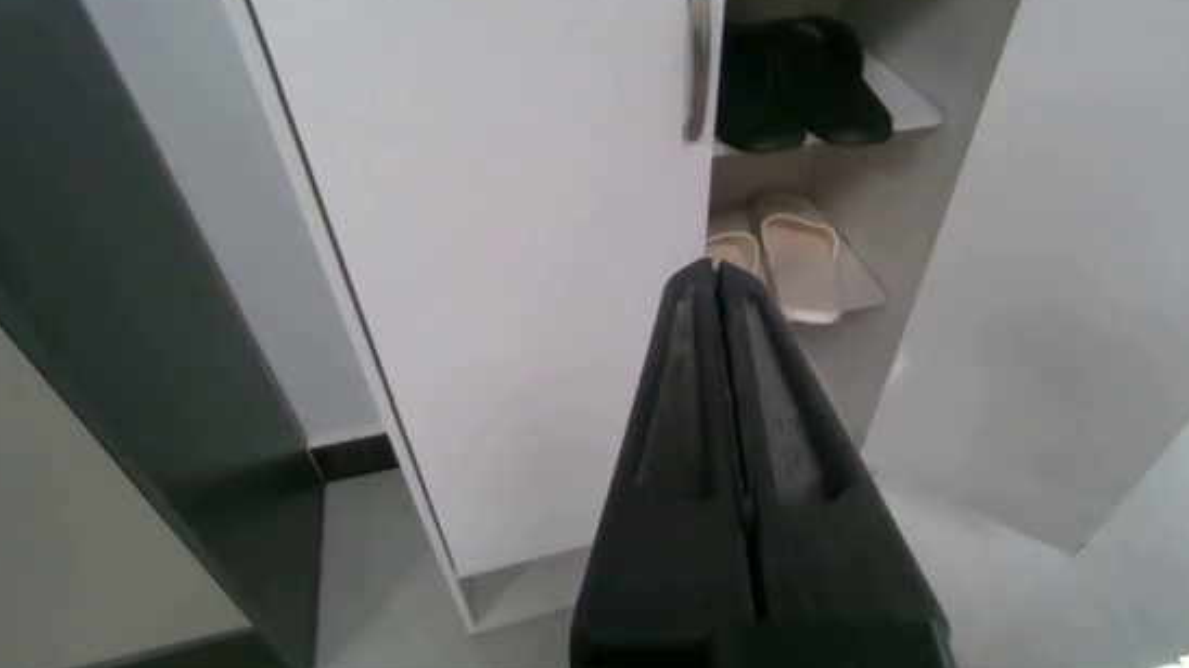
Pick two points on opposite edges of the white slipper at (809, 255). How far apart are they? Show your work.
True span ≈ 8.2 cm
Edge pixels: (767, 266), (839, 248)
Apparent span = sqrt((839 - 767)^2 + (266 - 248)^2) = 74 px
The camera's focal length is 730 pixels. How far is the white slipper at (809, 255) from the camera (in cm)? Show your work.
Depth = focal length * true span / apparent span = 730 * 8.2 / 74 = 80.9 cm
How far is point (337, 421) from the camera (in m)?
0.93
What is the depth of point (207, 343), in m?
0.68
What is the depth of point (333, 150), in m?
0.39
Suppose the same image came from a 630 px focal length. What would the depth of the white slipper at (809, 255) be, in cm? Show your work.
Depth = focal length * true span / apparent span = 630 * 8.2 / 74 = 69.8 cm
